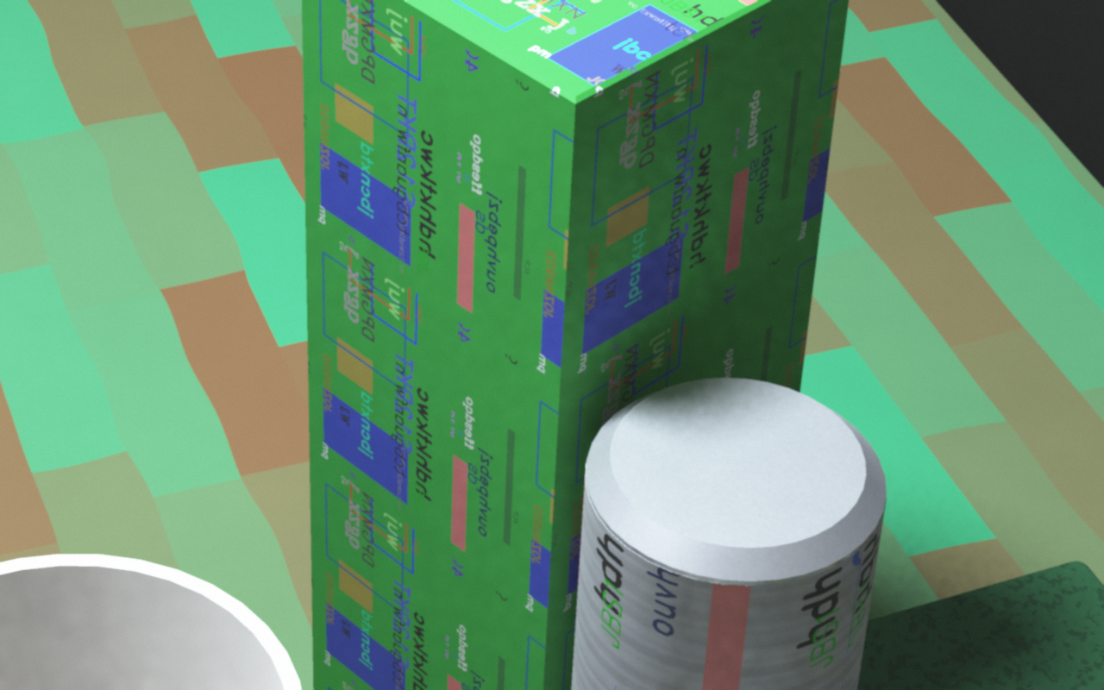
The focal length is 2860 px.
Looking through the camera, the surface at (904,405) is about 724 millimetres away.
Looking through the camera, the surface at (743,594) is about 485 millimetres away.
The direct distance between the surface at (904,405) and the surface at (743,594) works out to 247 millimetres.
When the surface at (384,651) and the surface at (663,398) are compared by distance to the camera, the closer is the surface at (663,398).
